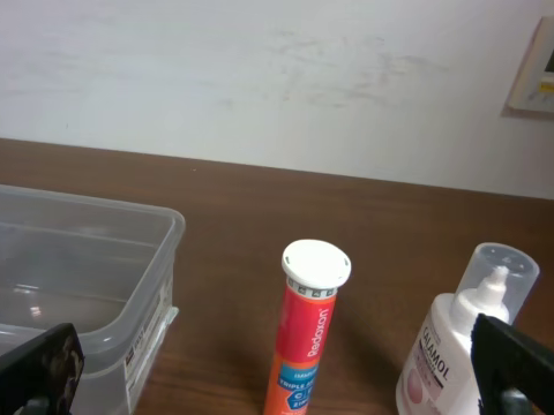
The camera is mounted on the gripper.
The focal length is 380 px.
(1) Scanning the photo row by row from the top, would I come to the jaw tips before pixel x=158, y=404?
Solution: yes
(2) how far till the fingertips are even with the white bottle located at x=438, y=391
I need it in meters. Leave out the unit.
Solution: 0.082
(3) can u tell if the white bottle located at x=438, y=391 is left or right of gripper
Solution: right
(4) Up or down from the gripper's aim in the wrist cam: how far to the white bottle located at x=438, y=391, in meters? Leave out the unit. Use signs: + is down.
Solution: +0.118
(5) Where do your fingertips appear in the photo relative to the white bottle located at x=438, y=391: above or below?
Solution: above
